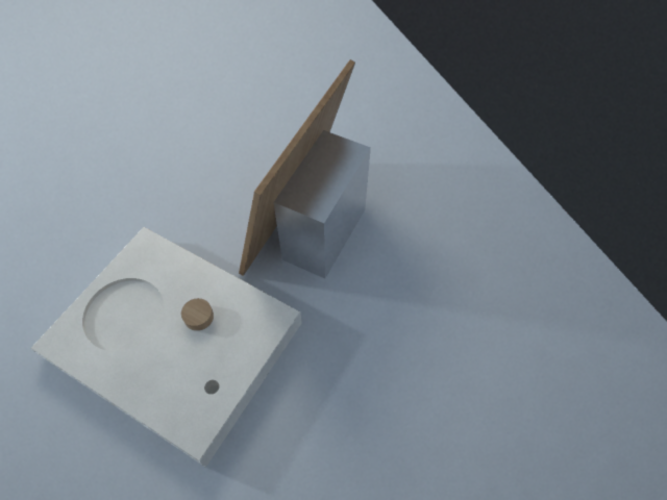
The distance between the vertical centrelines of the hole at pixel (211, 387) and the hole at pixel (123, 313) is 8 centimetres.
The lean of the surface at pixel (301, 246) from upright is 0 deg.
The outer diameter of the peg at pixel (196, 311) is 2 centimetres.
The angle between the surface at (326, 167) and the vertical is 90 deg.
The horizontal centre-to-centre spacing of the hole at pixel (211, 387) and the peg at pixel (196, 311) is 5 centimetres.
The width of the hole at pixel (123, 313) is 5 centimetres.
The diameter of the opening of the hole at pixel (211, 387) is 1 centimetre.
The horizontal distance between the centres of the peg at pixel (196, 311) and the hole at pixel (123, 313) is 5 centimetres.
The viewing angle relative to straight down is 32 deg.
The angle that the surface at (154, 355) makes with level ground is 0 deg.
